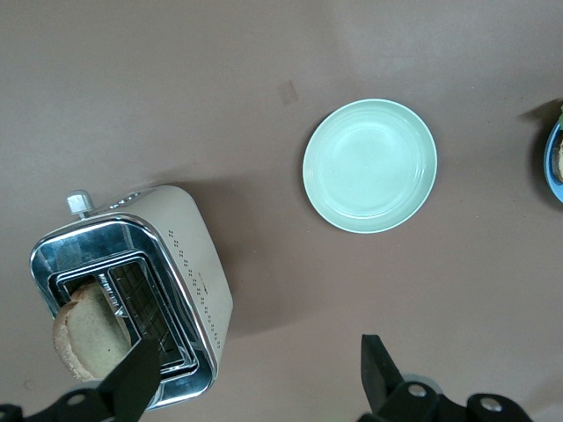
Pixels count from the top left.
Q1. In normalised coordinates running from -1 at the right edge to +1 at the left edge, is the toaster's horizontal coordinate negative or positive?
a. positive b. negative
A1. a. positive

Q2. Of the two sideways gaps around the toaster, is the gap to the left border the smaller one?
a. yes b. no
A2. a. yes

